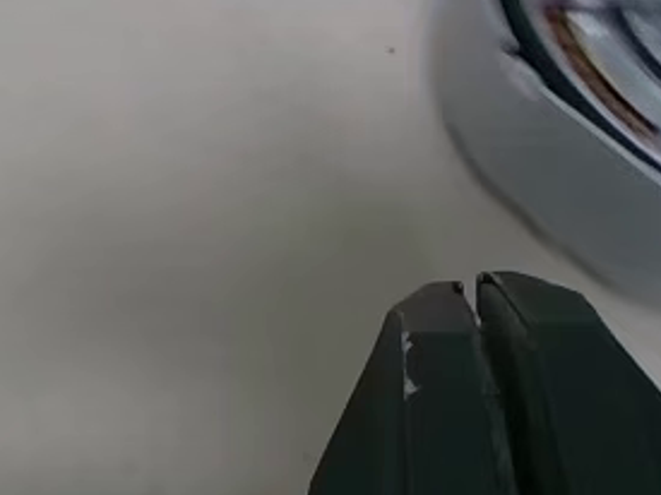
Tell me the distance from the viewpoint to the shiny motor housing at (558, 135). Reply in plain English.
The range from the camera to the shiny motor housing at (558, 135) is 14.1 cm.

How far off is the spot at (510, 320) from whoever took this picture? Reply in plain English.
The spot at (510, 320) sits 8.1 cm from the camera.

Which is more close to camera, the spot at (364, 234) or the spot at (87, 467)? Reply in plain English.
Out of the spot at (364, 234) and the spot at (87, 467), closest to the camera is the spot at (87, 467).

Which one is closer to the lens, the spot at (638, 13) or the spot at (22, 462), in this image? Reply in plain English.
Weighing the spot at (638, 13) against the spot at (22, 462) for camera distance, the nearer is the spot at (22, 462).

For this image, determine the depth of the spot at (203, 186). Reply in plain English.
Judging by eye, the spot at (203, 186) is 14.1 cm from the camera.

